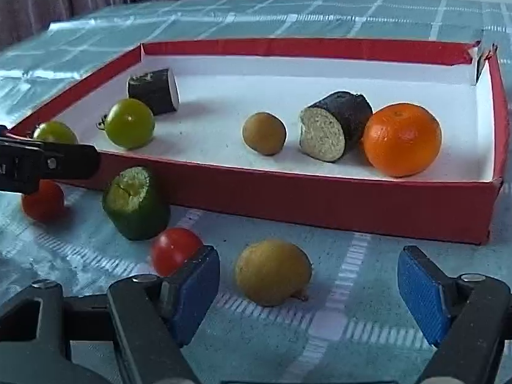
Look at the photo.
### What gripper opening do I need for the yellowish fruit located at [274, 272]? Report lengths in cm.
3.2

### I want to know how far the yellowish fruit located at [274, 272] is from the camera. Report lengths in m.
0.175

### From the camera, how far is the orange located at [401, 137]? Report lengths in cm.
24.0

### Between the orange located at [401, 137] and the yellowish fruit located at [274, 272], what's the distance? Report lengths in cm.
10.5

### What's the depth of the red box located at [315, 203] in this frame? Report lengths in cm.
21.2

